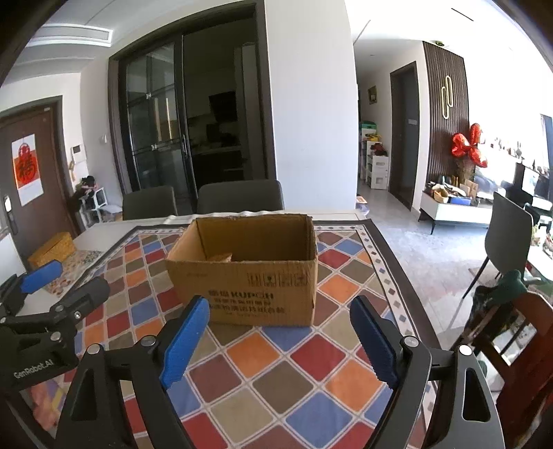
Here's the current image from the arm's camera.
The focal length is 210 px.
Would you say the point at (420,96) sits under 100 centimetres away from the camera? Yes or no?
no
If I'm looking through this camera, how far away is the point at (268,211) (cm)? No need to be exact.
The point at (268,211) is at a depth of 85 centimetres.
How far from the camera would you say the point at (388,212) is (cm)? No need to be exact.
The z-distance from the camera to the point at (388,212) is 252 centimetres.
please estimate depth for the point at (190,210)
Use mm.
The range from the camera to the point at (190,210) is 1844 millimetres.
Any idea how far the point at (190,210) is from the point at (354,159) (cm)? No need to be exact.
distance from the point at (190,210) to the point at (354,159) is roughly 147 centimetres
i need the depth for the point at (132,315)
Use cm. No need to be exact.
In camera coordinates, the point at (132,315) has a depth of 37 centimetres.
